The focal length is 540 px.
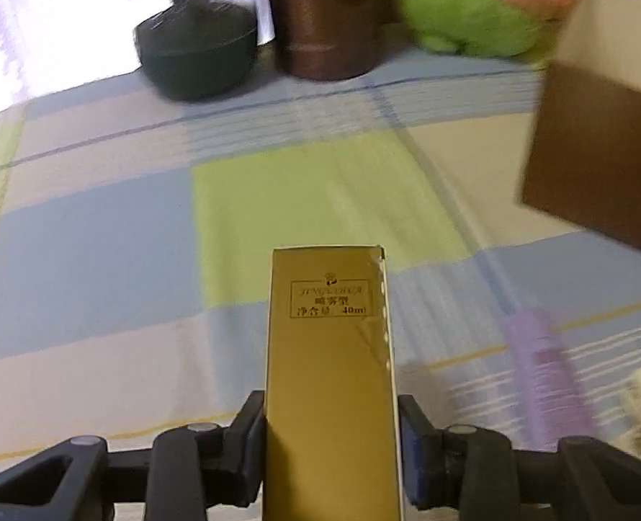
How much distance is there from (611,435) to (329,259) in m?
0.20

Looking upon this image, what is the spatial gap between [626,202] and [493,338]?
0.13 meters

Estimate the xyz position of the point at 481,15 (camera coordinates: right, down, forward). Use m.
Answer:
(0.149, -0.231, 0.453)

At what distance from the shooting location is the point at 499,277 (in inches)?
12.80

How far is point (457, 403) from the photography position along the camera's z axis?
0.893 feet

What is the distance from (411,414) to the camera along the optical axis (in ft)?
0.42

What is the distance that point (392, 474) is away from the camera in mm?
123

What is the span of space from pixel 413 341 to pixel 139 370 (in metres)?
0.16

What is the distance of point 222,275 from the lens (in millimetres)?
339

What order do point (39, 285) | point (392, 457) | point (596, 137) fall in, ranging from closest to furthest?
point (392, 457), point (596, 137), point (39, 285)

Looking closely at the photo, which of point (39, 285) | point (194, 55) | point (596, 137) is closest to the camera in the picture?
point (596, 137)

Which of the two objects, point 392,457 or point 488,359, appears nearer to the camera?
point 392,457

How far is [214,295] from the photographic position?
1.077ft

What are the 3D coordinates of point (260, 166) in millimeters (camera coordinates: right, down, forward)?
(-47, -73, 411)

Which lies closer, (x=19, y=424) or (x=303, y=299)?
(x=303, y=299)

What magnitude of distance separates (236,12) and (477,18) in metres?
0.22

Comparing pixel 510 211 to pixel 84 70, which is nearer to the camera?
pixel 510 211

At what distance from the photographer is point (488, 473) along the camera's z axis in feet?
0.27

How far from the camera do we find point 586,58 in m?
0.47

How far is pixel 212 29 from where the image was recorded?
441 mm

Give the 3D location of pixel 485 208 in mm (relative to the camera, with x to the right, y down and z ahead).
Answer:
(116, -37, 366)

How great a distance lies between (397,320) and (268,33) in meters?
0.34

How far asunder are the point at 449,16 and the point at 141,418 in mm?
431
